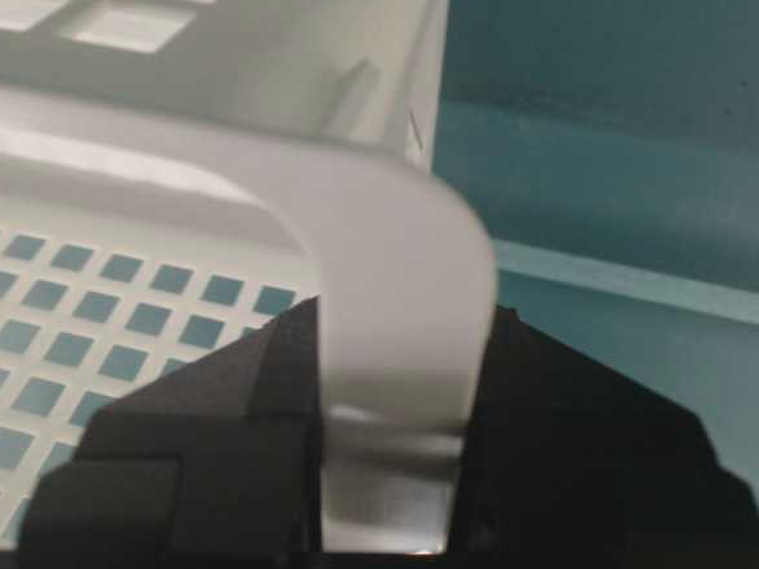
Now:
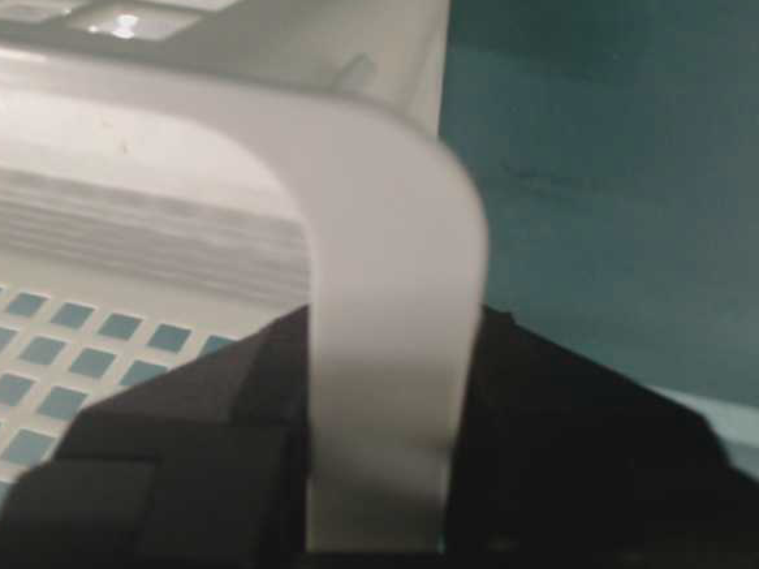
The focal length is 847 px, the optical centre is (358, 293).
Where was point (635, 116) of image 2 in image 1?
[639, 42]
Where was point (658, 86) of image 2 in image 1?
[656, 19]
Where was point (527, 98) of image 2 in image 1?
[561, 27]
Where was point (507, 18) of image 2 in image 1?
out of view
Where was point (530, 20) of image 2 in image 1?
out of view
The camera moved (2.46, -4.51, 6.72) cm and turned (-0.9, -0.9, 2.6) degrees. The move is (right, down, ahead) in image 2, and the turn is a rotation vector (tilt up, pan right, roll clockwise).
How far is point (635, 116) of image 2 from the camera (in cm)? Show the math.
In image 1: (639, 42)
Lens distortion: small
With the camera's turn undone = (639, 42) rotated by (0.9, 0.9, -2.6) degrees = (643, 13)
Shift in y = 13 - 116 = -103 px
Pixels from centre = 13 - 293 = -280 px
Depth = (focal length * move down - pixels from centre * move ahead) / shift = (847 * (-4.51) - (-280) * 6.72) / (-103) = (-3819.97 - (-1881.6)) / (-103) = -1938.37 / (-103) = 18.8 cm
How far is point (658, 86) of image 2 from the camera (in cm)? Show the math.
In image 1: (656, 19)
Lens distortion: small
With the camera's turn undone = (656, 19) rotated by (0.9, 0.9, -2.6) degrees = (659, -11)
Shift in y = -11 - 86 = -97 px
Pixels from centre = -11 - 293 = -304 px
Depth = (focal length * move down - pixels from centre * move ahead) / shift = (847 * (-4.51) - (-304) * 6.72) / (-97) = (-3819.97 - (-2042.88)) / (-97) = -1777.09 / (-97) = 18.3 cm
